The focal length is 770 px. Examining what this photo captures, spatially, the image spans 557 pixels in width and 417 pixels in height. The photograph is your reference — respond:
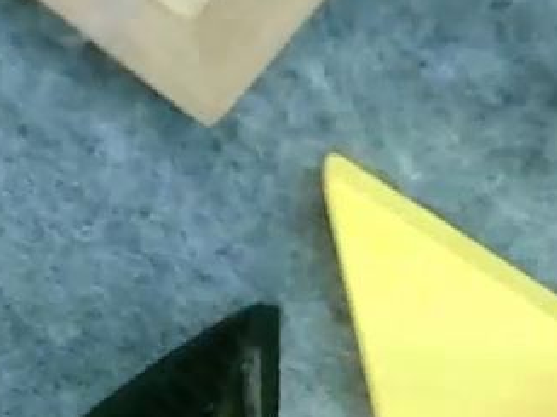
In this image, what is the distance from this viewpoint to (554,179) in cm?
10.3

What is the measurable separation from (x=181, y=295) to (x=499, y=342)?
48 millimetres

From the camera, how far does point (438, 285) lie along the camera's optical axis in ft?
0.333

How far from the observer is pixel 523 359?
10.5cm

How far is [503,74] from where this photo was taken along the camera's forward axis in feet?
0.317

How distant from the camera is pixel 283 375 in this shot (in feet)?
0.408

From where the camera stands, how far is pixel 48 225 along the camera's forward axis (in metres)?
0.116

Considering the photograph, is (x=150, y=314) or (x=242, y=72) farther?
(x=150, y=314)

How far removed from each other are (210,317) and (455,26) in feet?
0.190

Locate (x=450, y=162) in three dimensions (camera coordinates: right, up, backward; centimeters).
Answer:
(2.3, 0.6, -10.3)

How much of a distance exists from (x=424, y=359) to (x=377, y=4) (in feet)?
0.161

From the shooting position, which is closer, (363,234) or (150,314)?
(363,234)

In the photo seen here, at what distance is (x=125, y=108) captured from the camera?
0.106m

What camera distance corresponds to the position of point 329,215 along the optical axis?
0.102 metres

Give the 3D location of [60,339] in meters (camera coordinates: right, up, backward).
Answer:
(-0.035, -0.021, -0.126)

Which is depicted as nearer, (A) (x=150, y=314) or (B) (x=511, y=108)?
(B) (x=511, y=108)

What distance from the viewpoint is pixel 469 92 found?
9.9 centimetres

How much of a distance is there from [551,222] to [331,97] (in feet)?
0.117

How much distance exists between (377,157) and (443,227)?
13 millimetres

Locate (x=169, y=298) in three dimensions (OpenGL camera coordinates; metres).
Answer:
(-0.017, -0.014, -0.120)
